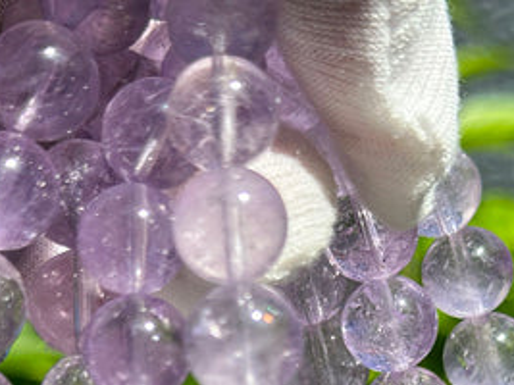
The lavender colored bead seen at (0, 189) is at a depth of 0.19 m.
